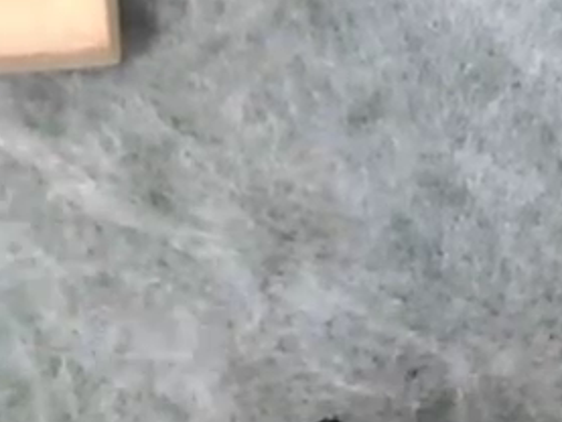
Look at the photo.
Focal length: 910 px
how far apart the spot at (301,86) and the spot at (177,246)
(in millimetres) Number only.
29
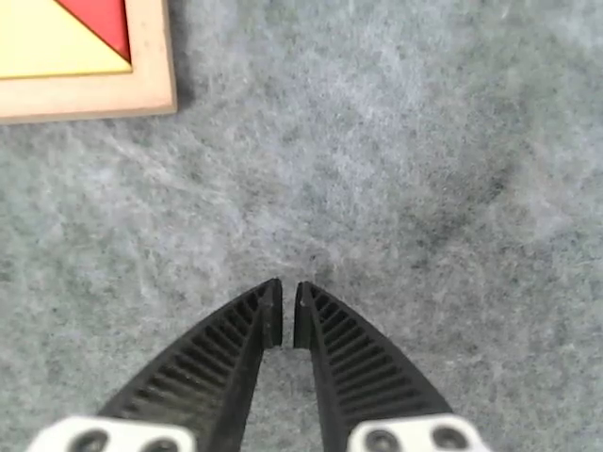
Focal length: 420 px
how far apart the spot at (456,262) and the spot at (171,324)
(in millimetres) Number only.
92
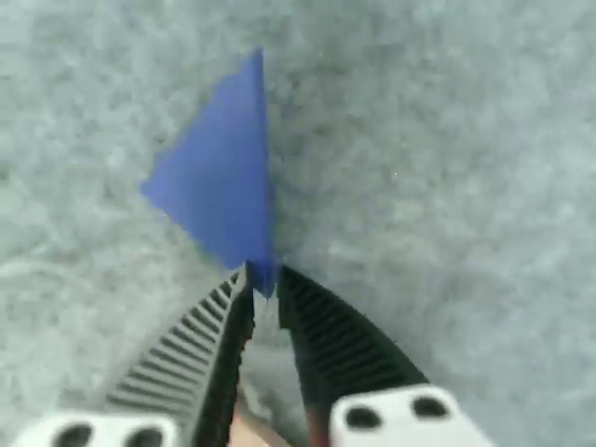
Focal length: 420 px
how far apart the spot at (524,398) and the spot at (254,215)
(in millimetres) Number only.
108
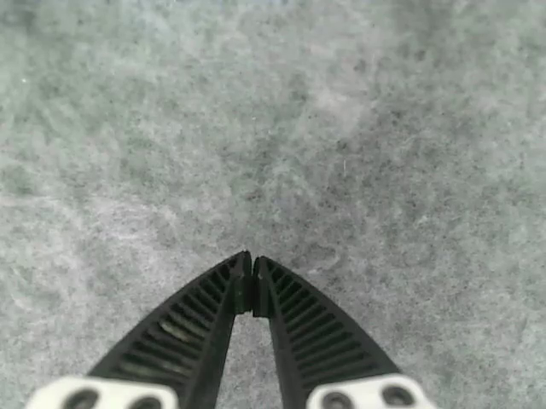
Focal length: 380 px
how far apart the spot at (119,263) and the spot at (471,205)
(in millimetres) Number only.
124
